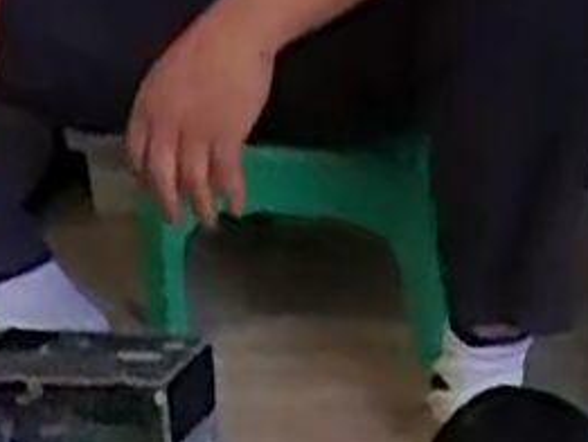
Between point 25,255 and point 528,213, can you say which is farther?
point 25,255

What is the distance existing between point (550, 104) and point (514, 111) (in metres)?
0.031

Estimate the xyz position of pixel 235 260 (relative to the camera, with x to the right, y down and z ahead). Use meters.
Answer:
(-0.049, 0.033, 1.317)

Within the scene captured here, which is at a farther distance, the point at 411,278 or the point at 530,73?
the point at 411,278

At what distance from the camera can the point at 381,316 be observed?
1.282 metres

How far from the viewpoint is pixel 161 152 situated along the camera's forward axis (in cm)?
94.5

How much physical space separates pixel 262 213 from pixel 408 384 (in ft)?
0.610

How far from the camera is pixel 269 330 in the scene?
1343 millimetres

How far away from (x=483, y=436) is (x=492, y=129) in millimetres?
207

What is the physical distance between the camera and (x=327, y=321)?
1.316 metres

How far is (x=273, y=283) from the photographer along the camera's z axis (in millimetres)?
1315

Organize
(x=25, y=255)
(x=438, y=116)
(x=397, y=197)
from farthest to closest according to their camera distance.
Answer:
(x=25, y=255)
(x=397, y=197)
(x=438, y=116)

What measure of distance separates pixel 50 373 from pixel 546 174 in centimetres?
36.8

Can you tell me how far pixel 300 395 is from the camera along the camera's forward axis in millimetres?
1292

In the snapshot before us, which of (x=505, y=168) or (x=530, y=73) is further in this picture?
(x=505, y=168)

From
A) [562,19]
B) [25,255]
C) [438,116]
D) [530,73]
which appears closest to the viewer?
[562,19]

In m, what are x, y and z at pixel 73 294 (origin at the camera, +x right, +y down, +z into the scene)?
(-0.181, 0.060, 1.285)

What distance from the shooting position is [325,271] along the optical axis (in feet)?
4.206

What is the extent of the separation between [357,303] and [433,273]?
0.127 meters

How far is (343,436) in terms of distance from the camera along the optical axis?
1263 millimetres

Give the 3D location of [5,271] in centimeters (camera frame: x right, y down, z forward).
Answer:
(-23.8, 4.2, 129.4)

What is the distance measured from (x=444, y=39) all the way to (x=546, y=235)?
10.07 inches

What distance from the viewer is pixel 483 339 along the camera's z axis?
3.651 ft
